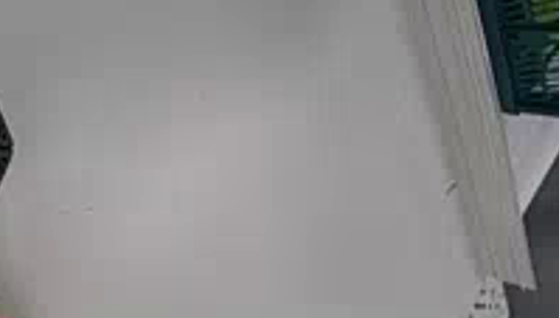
Question: Find the depth of the surface at <349, 246>. (Unit: meters) Tell me briefly.
Answer: Roughly 0.430 m.

Question: Estimate how far the surface at <262, 285> lies from the surface at <23, 170> in the physical scene. (Unit: meters) Tell me briefly.
Answer: Somewhere around 0.175 m.

Question: which one is more distant the surface at <23, 170> or the surface at <307, 195>
Tell me briefly.
Answer: The surface at <307, 195> is further.

Question: Give me the depth of the surface at <453, 178>. (Unit: meters) Tell me briefly.
Answer: Depth: 0.529 m.

Question: How far does the camera sit from the surface at <262, 285>? (Unit: meters) Tell me briefly.
Answer: It's 0.367 m away.

Question: Depth to the surface at <360, 243>, please. (Unit: meters) Tell me briefly.
Answer: 0.440 m or so.

